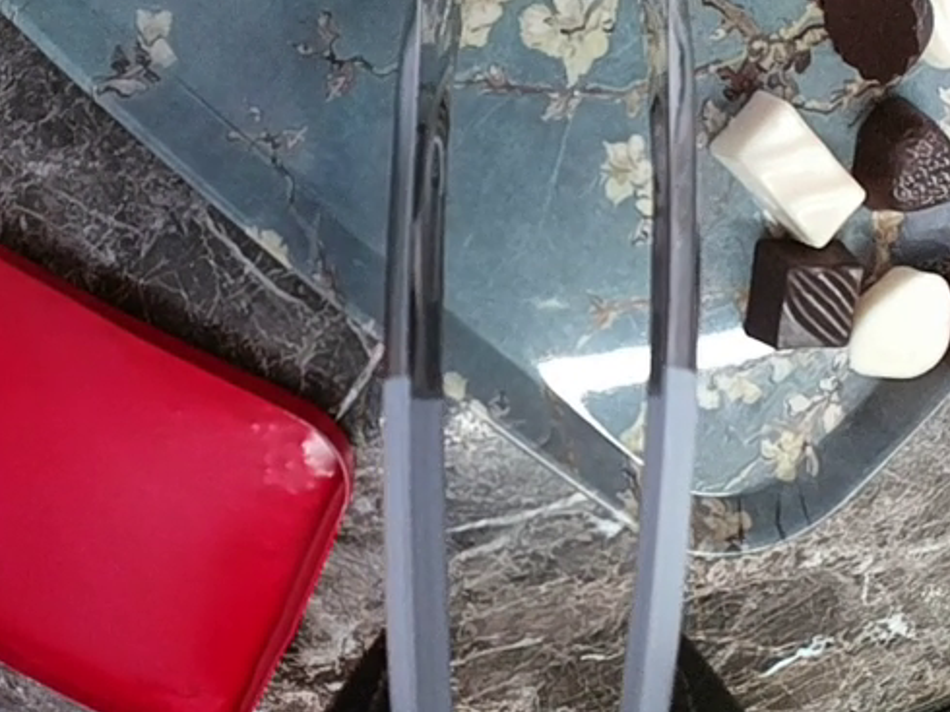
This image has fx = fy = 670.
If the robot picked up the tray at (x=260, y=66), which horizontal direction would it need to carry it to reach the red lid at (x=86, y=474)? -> left
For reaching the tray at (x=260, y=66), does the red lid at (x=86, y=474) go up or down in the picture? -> up
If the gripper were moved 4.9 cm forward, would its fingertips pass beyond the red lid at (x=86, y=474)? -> no
